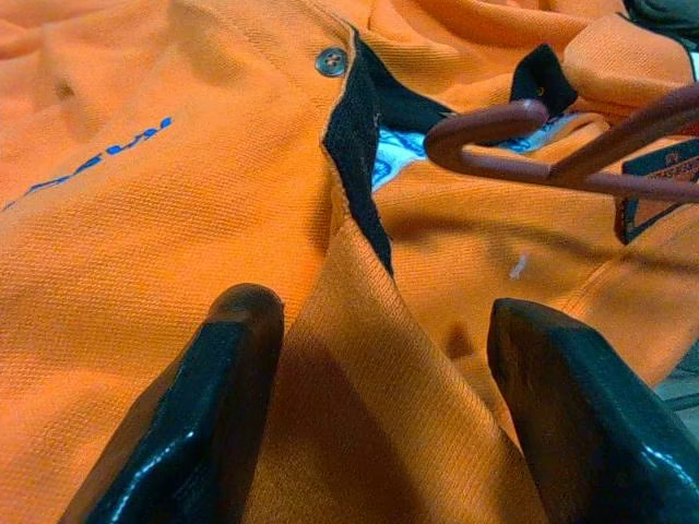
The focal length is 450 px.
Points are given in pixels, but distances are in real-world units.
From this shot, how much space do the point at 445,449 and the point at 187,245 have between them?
7.5 cm

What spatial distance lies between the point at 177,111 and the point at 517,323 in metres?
0.12

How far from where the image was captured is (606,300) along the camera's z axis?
0.447 feet

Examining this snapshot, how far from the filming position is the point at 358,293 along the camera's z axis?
92mm

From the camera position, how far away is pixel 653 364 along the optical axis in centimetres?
13.9

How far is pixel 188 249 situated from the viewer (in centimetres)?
10.9

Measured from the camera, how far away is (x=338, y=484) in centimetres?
9.1

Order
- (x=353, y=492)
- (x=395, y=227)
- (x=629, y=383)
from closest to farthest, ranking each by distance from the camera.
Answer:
(x=629, y=383) → (x=353, y=492) → (x=395, y=227)

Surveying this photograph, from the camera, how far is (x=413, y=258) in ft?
0.41

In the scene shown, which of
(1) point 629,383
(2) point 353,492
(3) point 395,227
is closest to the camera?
(1) point 629,383

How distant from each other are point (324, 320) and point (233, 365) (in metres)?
0.03

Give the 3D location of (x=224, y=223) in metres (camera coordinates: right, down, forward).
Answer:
(-0.033, -0.012, 0.116)

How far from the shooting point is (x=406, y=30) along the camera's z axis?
0.18 meters

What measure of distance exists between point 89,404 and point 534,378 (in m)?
0.09

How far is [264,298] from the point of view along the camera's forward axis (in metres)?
0.09

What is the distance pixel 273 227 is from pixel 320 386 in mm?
48

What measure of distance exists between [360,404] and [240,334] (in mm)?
31

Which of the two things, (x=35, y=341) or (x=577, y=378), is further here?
(x=35, y=341)

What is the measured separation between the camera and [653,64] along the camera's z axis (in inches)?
7.11

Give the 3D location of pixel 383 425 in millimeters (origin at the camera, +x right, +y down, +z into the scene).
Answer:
(6, 31, 88)

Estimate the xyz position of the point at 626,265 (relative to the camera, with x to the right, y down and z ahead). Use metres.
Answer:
(0.087, -0.001, 0.139)

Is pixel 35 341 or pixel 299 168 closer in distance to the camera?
pixel 35 341

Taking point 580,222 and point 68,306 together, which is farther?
point 580,222
